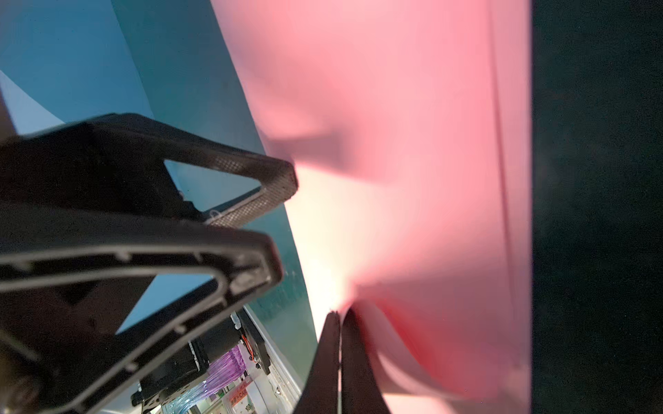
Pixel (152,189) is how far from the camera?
About 10.0 cm.
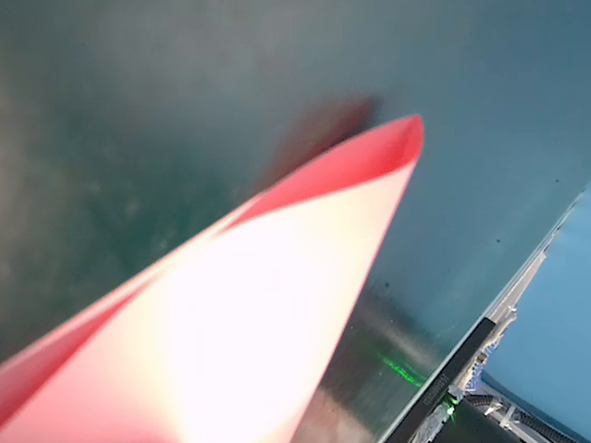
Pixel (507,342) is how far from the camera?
About 77.8 cm.
